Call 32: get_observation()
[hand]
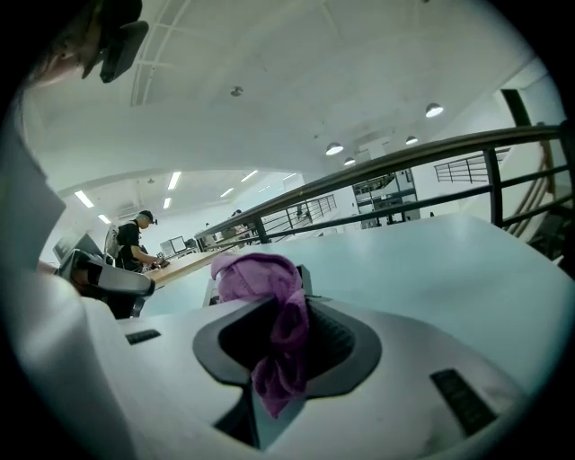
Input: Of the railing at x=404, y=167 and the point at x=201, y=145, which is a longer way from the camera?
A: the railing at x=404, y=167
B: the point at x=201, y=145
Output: B
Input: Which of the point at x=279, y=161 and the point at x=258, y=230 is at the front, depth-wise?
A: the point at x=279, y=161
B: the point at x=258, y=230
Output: B
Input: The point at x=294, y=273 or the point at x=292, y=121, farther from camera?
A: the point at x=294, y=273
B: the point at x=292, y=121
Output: B
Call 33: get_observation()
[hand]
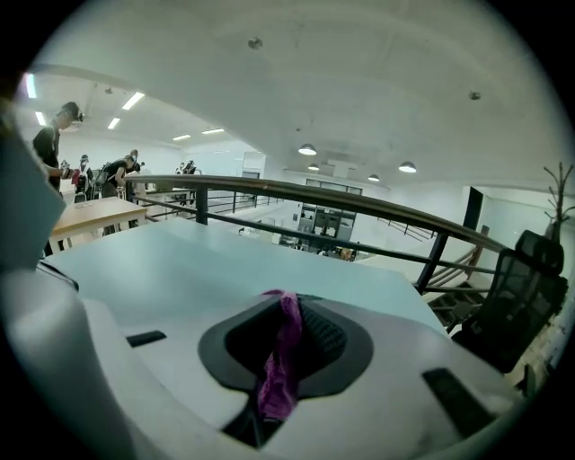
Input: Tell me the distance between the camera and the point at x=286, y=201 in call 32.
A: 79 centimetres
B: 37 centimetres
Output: A
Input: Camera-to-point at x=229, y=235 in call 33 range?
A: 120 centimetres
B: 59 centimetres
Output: B
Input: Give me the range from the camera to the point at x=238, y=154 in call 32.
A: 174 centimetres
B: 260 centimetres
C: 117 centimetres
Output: B
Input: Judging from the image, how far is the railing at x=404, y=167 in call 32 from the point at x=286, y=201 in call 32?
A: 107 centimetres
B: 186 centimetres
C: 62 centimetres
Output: C
